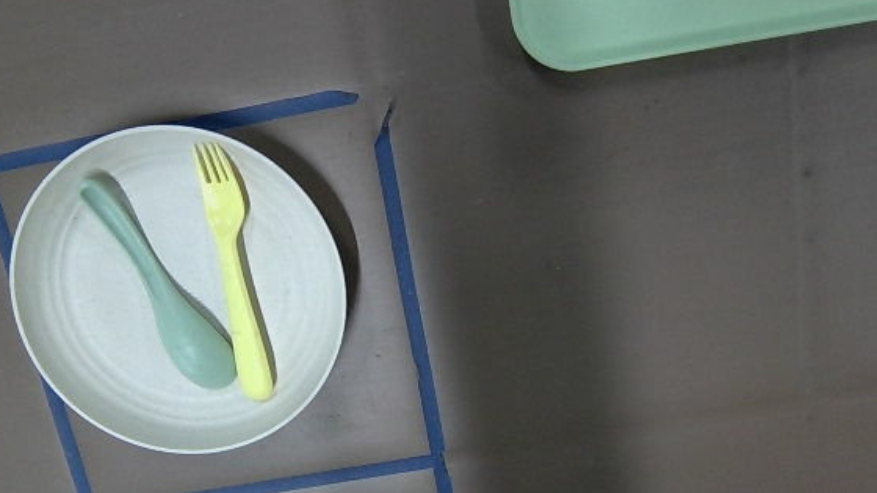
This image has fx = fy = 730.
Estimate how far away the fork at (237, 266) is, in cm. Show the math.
Actual size ≈ 16.2 cm
Endpoints: (213, 142), (263, 399)
Size in the image = √((263 - 213)² + (399 - 142)²) = 262 px
Depth = focal length × actual size / size in the image = 730 × 16.2 / 262 = 45.1 cm
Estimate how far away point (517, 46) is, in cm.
42.2
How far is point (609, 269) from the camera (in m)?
0.455
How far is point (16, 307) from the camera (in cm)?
43.6
